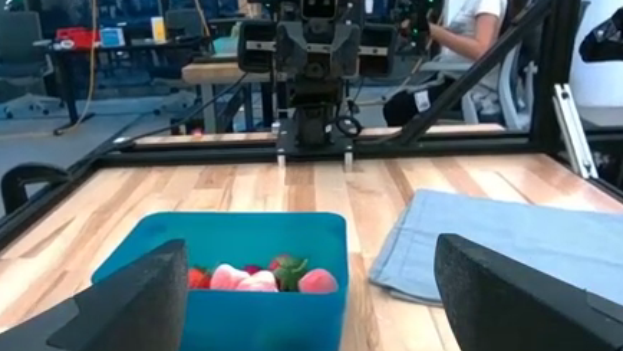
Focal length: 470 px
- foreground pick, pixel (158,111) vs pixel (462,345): pixel (462,345)
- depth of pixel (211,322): 12.5 in
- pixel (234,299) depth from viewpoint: 12.1 in
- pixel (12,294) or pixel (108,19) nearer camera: pixel (12,294)
